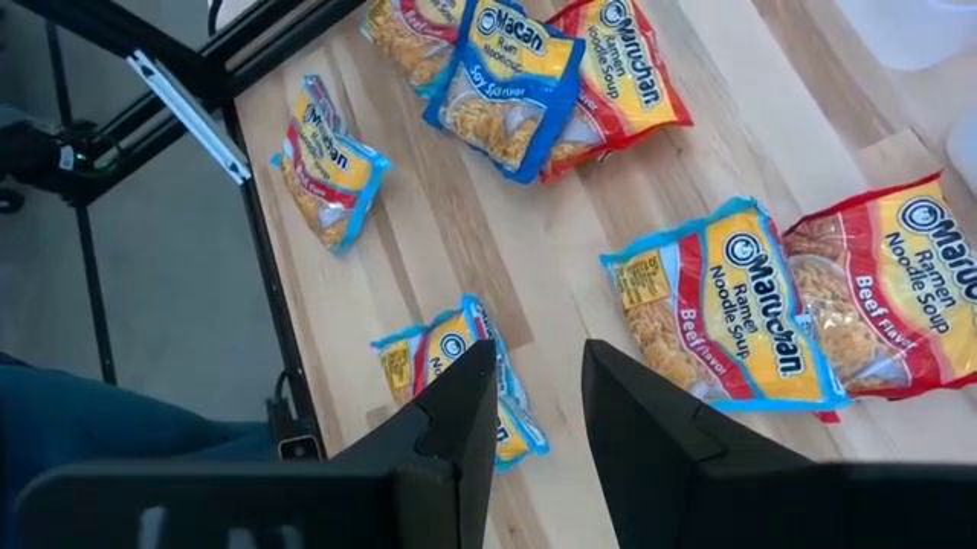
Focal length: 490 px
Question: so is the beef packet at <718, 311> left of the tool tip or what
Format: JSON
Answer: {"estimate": false}

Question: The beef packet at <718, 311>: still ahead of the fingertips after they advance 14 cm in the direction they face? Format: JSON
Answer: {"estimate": true}

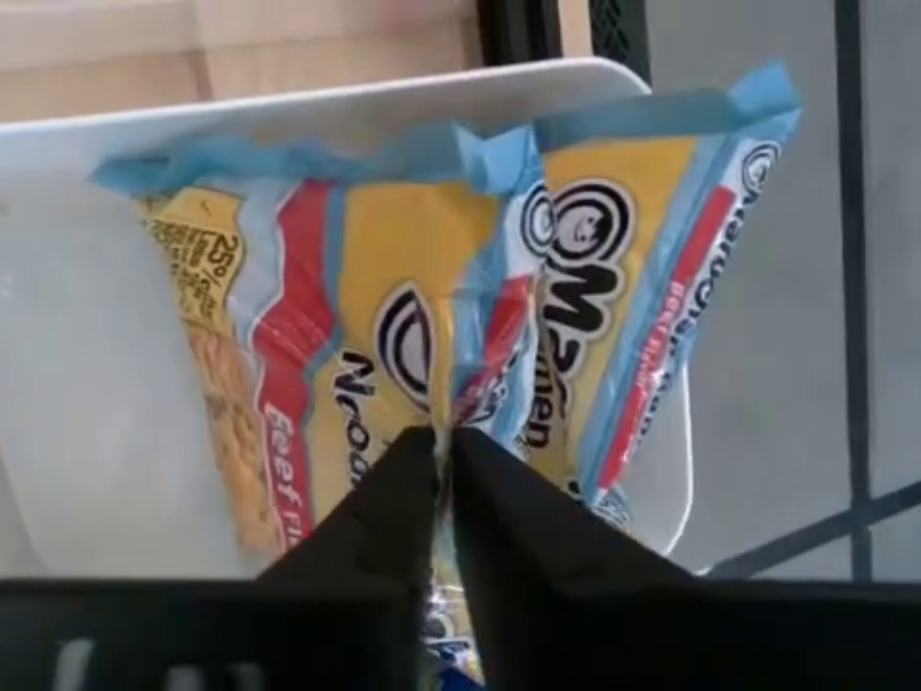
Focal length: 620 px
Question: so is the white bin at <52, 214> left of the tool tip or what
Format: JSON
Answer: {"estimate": true}

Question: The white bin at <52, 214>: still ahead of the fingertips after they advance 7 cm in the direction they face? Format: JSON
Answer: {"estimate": true}

